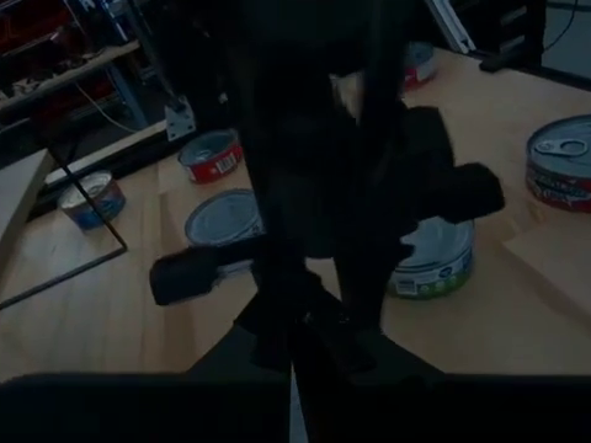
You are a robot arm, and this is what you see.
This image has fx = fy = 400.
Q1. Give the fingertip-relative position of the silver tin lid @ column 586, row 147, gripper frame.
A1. 0.235 metres to the right, then 0.009 metres up, then 0.204 metres forward

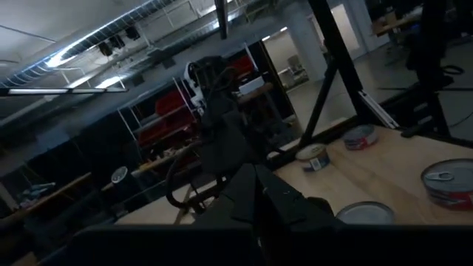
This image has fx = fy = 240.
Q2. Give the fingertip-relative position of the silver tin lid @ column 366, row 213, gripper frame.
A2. 0.184 metres to the right, then 0.179 metres down, then 0.203 metres forward

